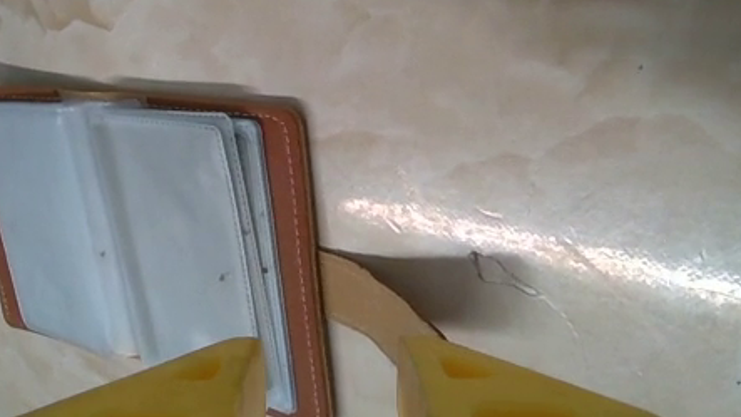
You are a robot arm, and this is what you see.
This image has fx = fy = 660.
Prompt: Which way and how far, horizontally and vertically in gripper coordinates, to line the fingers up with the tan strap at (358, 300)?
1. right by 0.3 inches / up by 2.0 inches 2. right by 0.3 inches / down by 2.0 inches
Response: 2

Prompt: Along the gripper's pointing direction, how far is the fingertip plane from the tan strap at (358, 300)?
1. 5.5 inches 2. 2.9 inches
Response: 2

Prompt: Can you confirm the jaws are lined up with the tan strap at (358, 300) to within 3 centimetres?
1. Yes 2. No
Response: 2

